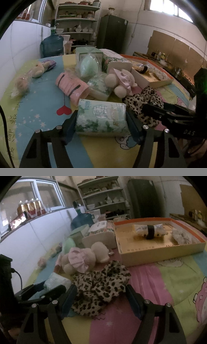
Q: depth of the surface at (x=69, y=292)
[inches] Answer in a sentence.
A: It's roughly 3.6 inches from the lens.
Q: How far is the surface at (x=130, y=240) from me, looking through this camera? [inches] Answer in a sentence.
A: It's 8.4 inches away.
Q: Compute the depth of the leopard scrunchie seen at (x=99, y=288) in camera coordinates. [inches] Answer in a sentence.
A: It's 4.1 inches away.
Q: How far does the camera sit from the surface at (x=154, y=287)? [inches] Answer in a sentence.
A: The camera is 4.0 inches from the surface at (x=154, y=287).
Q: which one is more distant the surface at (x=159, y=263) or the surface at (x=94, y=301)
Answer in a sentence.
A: My answer is the surface at (x=159, y=263).
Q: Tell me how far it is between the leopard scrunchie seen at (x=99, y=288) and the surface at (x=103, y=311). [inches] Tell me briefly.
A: About 1.5 inches apart.
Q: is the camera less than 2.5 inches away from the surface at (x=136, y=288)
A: no
